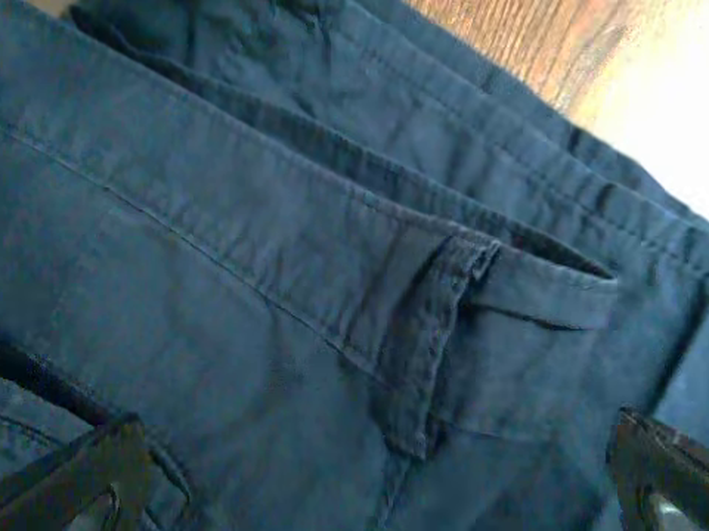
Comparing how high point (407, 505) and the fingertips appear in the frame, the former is lower.
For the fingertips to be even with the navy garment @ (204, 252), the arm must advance 61mm.
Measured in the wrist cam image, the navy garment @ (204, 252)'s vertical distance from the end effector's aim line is 12mm up.
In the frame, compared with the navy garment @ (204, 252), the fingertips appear lower.
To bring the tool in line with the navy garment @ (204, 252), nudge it left.
